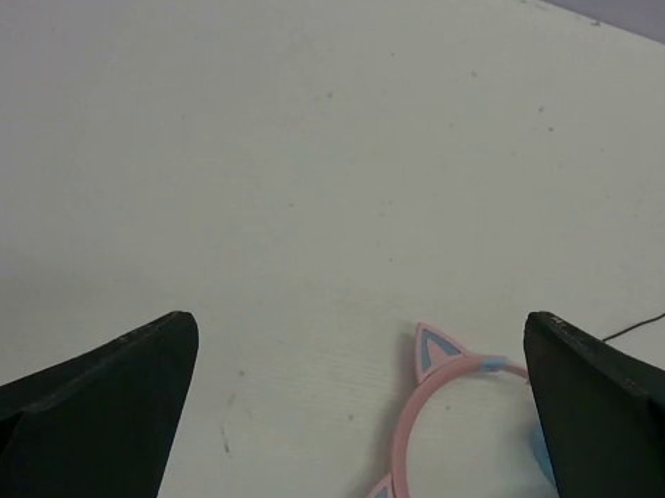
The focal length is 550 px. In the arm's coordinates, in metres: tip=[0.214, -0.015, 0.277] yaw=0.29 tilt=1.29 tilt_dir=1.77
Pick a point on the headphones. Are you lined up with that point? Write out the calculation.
Headphones: pixel (402, 456)
Going straight down, the gripper lands at: (248, 427)
Gap right in the image ≈ 0.113 m
Gap up in the image ≈ -0.020 m
Image right, in the arm's axes = (cos(yaw), sin(yaw)) = (cos(0.29), sin(0.29)) = (0.958, 0.286)
Image up, in the arm's axes = (-sin(yaw), cos(yaw)) = (-0.286, 0.958)
Move = gap right * image right + gap up * image up = 0.113 * (0.958, 0.286) + (-0.020) * (-0.286, 0.958) = (0.114, 0.013) m
New position = tip + move = (0.214, -0.015) + (0.114, 0.013) = (0.328, -0.002) m
Distance to move = sqrt(0.114^2 + 0.013^2) = 0.115 m
Lined up (within 0.02 m)? 0.115 >= 0.02, so no
